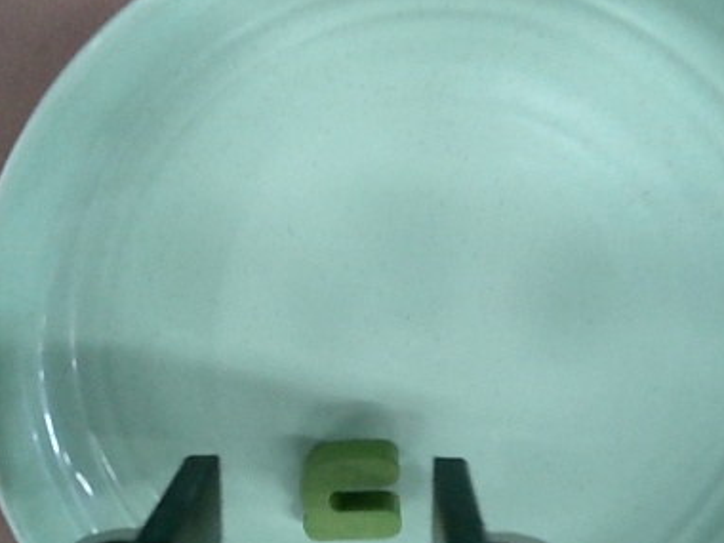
<question>The surface at <115, 477> to the small chunky green toy letter at <349, 490>, how far? [cm]</question>
<answer>5.6 cm</answer>
<question>How much further away from here is the surface at <115, 477> than the surface at <610, 18>? [cm]</question>
<answer>3.2 cm</answer>
<question>Q: distance between the surface at <359, 477> and the surface at <610, 18>? [cm]</question>
<answer>11.6 cm</answer>
